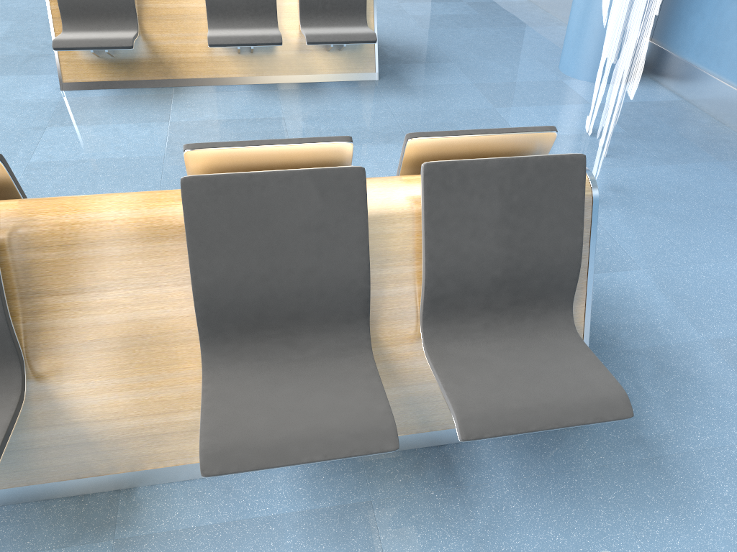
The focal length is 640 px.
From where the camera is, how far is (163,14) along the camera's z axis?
4.47m

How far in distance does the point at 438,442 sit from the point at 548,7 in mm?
5932

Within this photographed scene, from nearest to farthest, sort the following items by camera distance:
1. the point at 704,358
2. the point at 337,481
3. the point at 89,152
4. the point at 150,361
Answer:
the point at 150,361 → the point at 337,481 → the point at 704,358 → the point at 89,152

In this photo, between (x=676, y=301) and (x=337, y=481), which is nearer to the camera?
(x=337, y=481)

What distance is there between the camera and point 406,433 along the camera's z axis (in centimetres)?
206

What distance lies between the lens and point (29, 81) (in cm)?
460

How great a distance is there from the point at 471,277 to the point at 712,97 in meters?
3.59

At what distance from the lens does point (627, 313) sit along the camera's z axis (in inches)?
106

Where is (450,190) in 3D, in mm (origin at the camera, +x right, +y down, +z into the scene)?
(230, -240, 1796)

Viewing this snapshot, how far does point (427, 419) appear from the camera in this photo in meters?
2.06

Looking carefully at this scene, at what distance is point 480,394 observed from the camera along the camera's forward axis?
173 cm

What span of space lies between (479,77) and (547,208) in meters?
3.43

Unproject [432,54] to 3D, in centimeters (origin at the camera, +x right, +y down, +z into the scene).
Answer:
(55, -188, 542)

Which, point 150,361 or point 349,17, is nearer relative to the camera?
point 150,361

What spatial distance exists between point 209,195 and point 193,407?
652 mm

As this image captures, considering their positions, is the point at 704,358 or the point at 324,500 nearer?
the point at 324,500

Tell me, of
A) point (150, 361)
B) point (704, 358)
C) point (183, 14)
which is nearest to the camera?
point (150, 361)

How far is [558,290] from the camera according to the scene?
1.97m

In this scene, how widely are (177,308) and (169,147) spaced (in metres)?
2.27

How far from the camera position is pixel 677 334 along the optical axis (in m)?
2.59

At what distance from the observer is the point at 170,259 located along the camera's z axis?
176 centimetres

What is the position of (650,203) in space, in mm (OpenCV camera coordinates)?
(1534, -397, 3467)

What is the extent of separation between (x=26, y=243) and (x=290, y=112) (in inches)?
112
